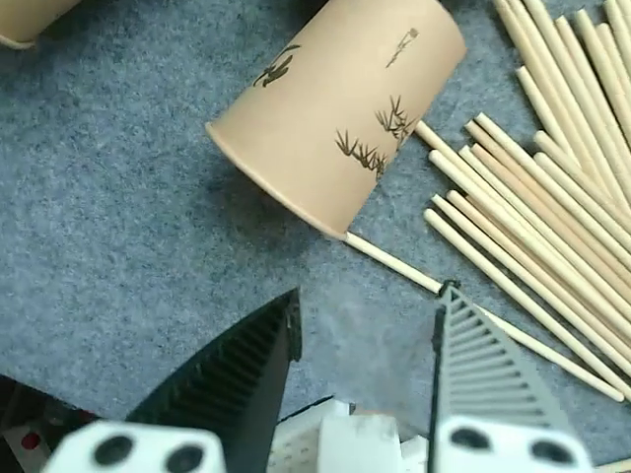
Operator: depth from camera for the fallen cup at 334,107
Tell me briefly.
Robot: 0.146 m.
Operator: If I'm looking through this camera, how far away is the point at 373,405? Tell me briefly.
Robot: Approximately 0.254 m.
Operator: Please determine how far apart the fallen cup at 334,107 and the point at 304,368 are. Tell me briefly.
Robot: Estimated: 0.156 m.
